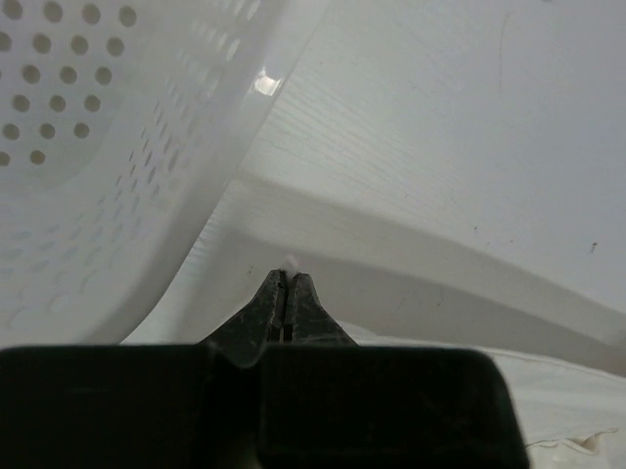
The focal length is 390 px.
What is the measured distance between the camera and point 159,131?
16.8 centimetres

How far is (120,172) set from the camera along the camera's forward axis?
16.9 centimetres

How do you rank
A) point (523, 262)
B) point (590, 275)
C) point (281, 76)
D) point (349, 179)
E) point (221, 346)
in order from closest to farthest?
point (221, 346)
point (281, 76)
point (349, 179)
point (523, 262)
point (590, 275)

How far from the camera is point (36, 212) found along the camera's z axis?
16.3cm

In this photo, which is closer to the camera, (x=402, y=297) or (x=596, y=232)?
(x=402, y=297)

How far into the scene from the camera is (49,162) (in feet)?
0.520

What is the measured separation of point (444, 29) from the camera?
7.42 inches

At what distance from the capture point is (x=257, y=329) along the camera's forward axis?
8.8 cm

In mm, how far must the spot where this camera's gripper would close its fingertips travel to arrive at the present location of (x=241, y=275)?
72

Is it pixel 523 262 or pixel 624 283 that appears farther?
pixel 624 283

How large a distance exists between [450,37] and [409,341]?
0.200m

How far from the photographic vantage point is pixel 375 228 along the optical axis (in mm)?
228

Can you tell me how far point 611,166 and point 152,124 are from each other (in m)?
0.299

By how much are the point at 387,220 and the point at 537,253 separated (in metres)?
0.136

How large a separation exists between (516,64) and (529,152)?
0.057m

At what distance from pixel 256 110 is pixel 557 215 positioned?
22.6 cm

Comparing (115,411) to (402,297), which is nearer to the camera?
(115,411)

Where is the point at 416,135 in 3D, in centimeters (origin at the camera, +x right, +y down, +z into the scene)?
(6.0, -5.6, 20.9)

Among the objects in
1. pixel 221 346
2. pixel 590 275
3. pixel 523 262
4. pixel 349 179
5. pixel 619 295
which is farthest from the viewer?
pixel 619 295

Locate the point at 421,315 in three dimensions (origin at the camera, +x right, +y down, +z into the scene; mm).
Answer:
(82, 55, 273)

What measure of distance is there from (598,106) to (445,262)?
0.444ft

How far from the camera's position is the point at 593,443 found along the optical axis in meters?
0.469

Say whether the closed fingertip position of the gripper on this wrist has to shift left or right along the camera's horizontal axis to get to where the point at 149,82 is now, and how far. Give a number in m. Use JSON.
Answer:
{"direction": "left", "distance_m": 0.060}

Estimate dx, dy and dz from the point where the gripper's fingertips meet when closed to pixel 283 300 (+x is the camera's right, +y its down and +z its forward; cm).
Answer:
(-0.1, 0.2, -3.5)

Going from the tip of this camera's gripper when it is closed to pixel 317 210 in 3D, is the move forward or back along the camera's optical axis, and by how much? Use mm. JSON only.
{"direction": "forward", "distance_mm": 62}

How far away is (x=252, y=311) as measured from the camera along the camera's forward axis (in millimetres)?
101

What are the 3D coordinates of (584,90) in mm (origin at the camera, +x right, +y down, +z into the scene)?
(169, -90, 230)
